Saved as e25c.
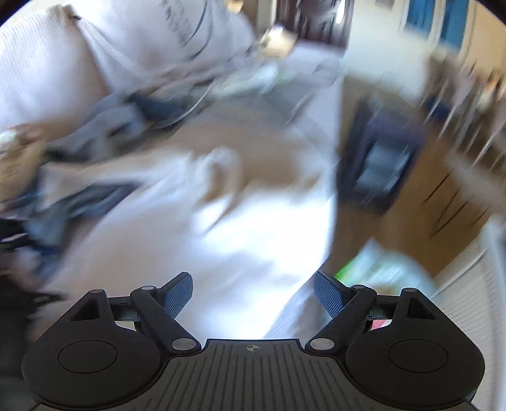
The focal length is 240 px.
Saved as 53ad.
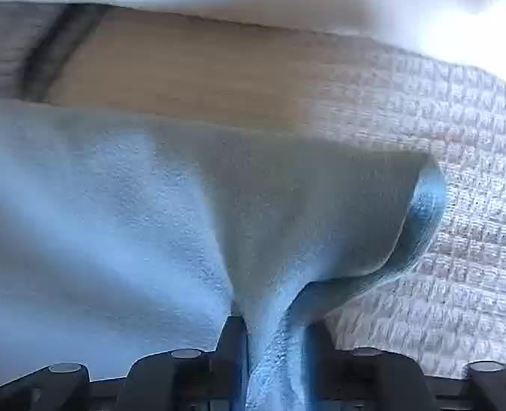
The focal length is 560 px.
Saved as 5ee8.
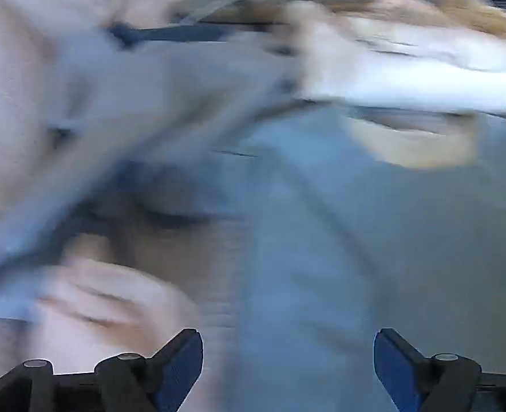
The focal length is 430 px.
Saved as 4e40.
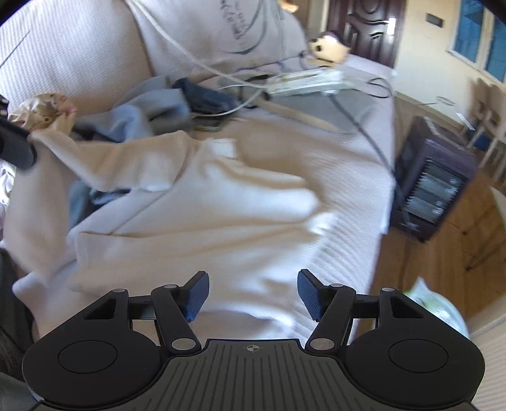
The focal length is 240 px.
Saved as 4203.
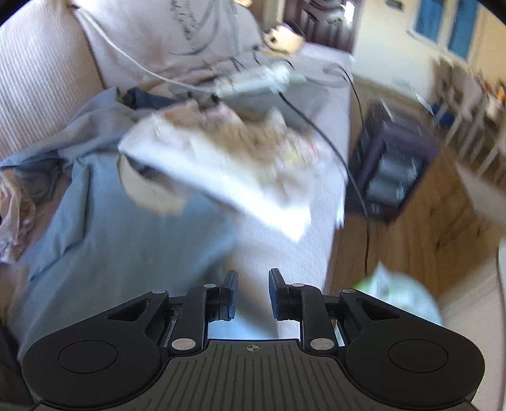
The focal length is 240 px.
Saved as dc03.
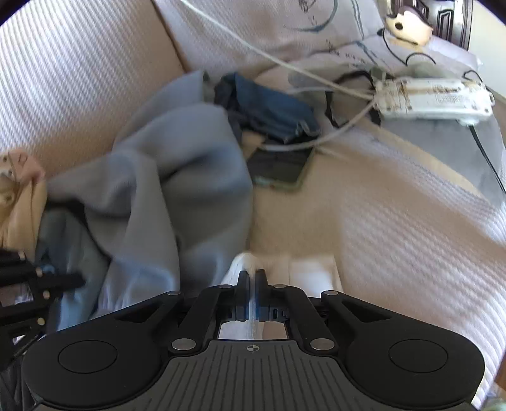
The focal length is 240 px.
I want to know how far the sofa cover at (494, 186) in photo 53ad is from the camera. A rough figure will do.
226 mm

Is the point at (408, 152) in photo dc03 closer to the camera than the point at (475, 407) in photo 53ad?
No

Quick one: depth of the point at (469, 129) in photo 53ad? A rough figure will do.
234 mm

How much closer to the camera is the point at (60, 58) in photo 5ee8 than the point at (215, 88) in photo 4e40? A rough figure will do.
199 mm

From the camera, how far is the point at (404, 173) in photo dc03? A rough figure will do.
262 mm

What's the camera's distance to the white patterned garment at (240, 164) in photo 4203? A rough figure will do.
282 mm

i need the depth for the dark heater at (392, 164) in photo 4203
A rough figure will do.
693 mm

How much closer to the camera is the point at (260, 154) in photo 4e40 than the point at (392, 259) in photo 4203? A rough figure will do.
390 mm

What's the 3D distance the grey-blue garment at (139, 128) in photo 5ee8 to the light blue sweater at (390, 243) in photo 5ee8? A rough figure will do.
201 mm

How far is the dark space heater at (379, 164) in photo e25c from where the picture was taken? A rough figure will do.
772 mm

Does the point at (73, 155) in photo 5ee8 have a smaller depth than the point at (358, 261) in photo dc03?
No

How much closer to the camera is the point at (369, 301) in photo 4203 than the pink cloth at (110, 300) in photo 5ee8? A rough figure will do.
110 mm

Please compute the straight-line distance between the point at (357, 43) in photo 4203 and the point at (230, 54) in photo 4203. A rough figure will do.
2455 mm

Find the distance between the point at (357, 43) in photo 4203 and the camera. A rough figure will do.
2253 mm

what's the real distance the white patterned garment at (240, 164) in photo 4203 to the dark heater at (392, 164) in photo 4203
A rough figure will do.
648 mm

